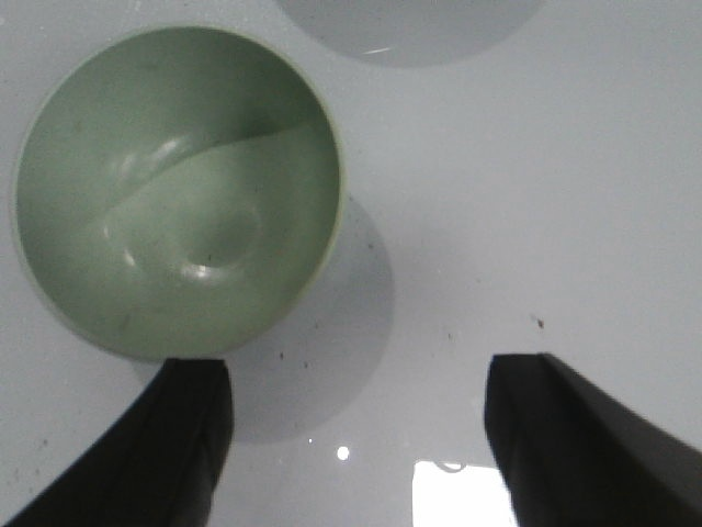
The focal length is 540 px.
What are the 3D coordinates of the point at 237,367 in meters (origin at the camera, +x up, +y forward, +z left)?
(-0.057, 0.264, 0.054)

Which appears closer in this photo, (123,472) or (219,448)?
(123,472)

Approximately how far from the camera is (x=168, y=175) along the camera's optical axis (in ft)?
0.92

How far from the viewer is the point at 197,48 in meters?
0.24

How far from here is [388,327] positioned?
0.26 meters

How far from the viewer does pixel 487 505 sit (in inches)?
9.81

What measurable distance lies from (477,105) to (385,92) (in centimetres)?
4.8

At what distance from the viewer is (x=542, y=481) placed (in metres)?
0.09

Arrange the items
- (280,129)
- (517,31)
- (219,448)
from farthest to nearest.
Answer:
(517,31), (280,129), (219,448)

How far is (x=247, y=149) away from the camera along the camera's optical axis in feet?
0.91

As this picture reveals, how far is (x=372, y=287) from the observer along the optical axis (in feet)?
0.88

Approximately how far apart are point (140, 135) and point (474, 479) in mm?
231

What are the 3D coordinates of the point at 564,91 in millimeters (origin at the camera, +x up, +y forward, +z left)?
(81, 278, -111)

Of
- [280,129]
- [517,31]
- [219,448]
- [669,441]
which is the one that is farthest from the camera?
[517,31]

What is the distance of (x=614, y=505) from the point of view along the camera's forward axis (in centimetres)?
7.6

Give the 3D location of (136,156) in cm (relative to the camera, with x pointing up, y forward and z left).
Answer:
(4.8, 27.8, 10.8)

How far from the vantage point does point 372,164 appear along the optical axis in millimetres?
277

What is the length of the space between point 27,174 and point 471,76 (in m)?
0.21

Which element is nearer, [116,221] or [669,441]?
[669,441]

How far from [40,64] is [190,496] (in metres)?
0.29

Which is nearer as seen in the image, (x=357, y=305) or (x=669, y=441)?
(x=669, y=441)

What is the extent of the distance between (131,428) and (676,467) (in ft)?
0.27

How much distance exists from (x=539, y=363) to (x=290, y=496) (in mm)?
188
